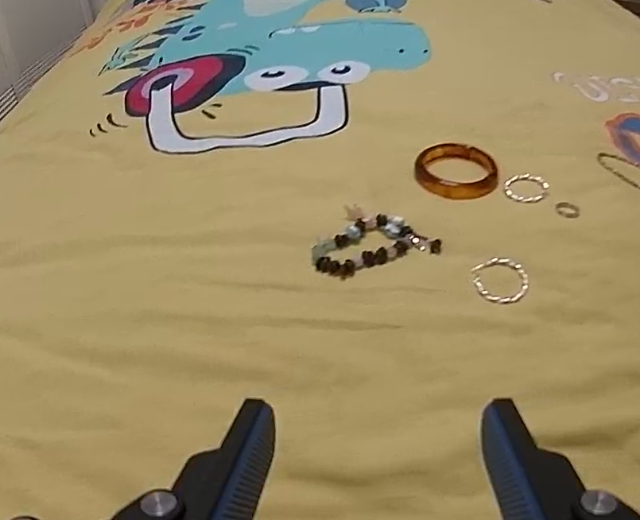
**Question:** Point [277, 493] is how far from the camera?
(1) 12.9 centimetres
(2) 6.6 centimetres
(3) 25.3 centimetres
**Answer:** (3) 25.3 centimetres

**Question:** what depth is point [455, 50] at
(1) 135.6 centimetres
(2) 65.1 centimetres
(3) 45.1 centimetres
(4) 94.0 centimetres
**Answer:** (2) 65.1 centimetres

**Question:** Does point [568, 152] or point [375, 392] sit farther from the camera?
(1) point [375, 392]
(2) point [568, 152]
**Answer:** (2) point [568, 152]

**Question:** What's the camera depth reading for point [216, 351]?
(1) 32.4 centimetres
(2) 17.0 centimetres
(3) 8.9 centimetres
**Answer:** (1) 32.4 centimetres

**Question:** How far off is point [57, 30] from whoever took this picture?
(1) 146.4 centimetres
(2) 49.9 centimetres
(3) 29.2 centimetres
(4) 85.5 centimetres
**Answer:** (1) 146.4 centimetres

